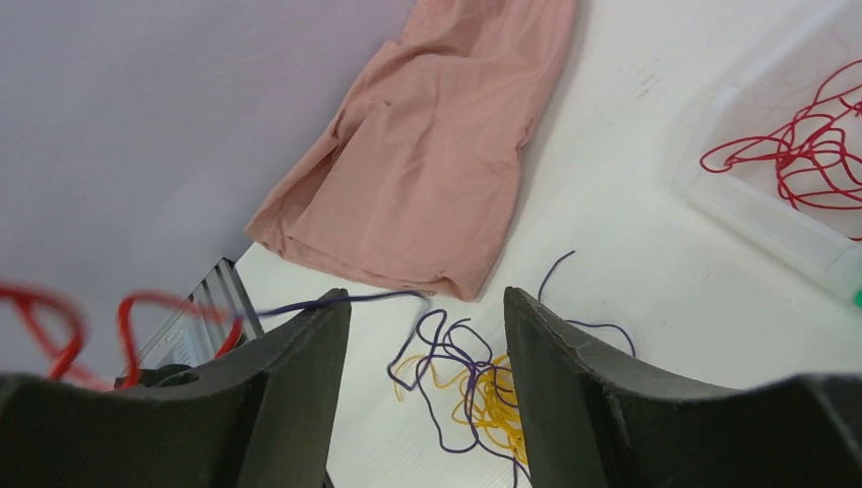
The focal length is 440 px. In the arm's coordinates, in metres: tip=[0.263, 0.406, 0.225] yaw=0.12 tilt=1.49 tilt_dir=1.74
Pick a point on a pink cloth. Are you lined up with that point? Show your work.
Pink cloth: at (387, 210)
Where the gripper would land if lowered vertically: (584, 417)
Offset right in the image ≈ -0.166 m
Offset up in the image ≈ 0.236 m
Image right, in the arm's axes = (cos(yaw), sin(yaw)) = (cos(0.12), sin(0.12)) = (0.993, 0.120)
Image up, in the arm's axes = (-sin(yaw), cos(yaw)) = (-0.120, 0.993)
Move = offset right × image right + offset up × image up = -0.166 × (0.993, 0.120) + 0.236 × (-0.120, 0.993) = (-0.193, 0.214) m
Target = tip + move = (0.263, 0.406) + (-0.193, 0.214) = (0.070, 0.620) m
Distance to move = √((-0.193)² + 0.214²) = 0.288 m
Lined up (within 0.02 m)? 0.288 ≥ 0.02, so no
